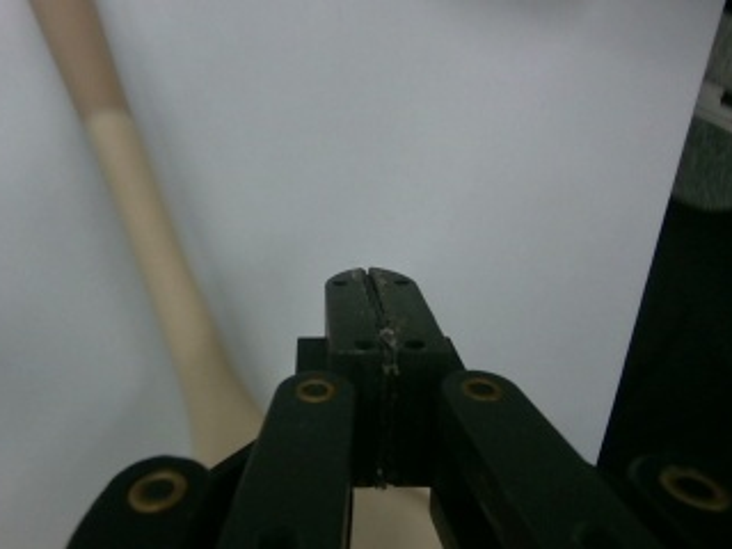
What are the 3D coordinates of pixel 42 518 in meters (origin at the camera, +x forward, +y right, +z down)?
(0.116, -0.080, 0.060)

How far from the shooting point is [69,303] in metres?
0.13

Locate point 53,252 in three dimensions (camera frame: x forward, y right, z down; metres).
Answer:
(0.135, -0.089, -0.006)

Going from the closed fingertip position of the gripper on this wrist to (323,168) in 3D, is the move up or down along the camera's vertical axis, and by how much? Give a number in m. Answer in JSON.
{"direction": "up", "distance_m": 0.041}

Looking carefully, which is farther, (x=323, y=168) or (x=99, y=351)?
(x=323, y=168)

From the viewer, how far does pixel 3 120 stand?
0.14 m

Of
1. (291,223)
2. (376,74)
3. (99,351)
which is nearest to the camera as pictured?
(99,351)

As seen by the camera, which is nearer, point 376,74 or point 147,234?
point 147,234

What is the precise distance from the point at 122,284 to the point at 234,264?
3.2 centimetres

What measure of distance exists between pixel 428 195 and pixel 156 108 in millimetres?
91

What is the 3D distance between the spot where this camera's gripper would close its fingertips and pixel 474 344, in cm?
5.1

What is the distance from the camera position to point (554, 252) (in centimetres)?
16.5

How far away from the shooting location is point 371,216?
0.512 feet

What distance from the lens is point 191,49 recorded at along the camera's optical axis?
16.1cm

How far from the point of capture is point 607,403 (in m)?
0.16

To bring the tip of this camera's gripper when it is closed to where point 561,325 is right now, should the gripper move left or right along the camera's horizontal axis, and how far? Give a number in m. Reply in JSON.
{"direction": "right", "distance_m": 0.060}

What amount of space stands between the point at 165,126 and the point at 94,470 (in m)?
0.10

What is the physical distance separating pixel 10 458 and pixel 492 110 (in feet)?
0.58

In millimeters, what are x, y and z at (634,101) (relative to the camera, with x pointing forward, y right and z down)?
(184, 95, -62)

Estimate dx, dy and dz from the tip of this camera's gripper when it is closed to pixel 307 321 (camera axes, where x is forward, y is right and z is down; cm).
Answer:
(3.0, -1.8, 0.6)

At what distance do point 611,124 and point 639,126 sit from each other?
0.034ft

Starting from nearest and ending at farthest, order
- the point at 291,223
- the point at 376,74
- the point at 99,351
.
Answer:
the point at 99,351 → the point at 291,223 → the point at 376,74

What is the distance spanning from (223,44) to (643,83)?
15.1 cm

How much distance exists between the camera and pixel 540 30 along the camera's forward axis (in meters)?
0.19

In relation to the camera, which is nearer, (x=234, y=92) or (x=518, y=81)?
(x=234, y=92)

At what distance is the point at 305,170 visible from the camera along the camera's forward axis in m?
0.16

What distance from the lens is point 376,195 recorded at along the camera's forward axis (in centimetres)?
15.8
